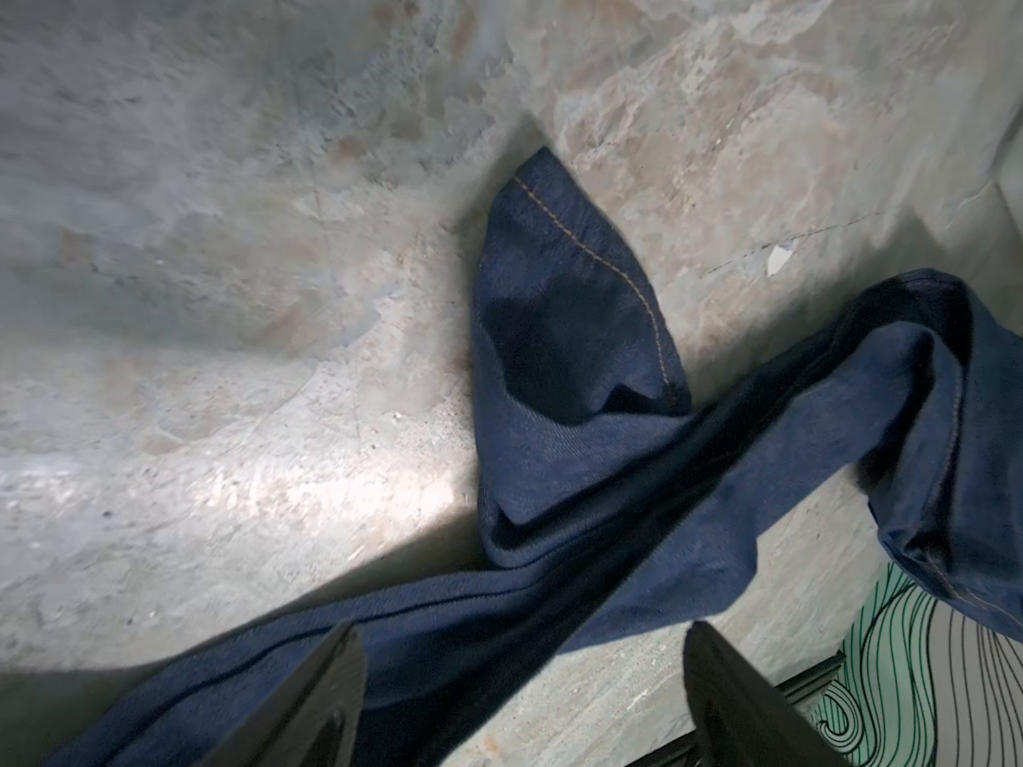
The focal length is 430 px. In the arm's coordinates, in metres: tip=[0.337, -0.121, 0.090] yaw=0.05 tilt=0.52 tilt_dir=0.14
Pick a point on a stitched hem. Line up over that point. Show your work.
Stitched hem: at (610, 260)
Where the gripper would land: (415, 453)
Error right in the image ≈ 0.082 m
Error up in the image ≈ 0.059 m
Image right, in the arm's axes = (cos(yaw), sin(yaw)) = (cos(0.05), sin(0.05)) = (0.999, 0.050)
Image up, in the arm's axes = (-sin(yaw), cos(yaw)) = (-0.050, 0.999)
Move = error right * image right + error up * image up = 0.082 * (0.999, 0.050) + 0.059 * (-0.050, 0.999) = (0.079, 0.063) m
Goal = tip + move = (0.337, -0.121) + (0.079, 0.063) = (0.416, -0.058) m
Length of the move = sqrt(0.079^2 + 0.063^2) = 0.101 m
Lined up before the move (within 0.02 m)? 0.101 >= 0.02, so no
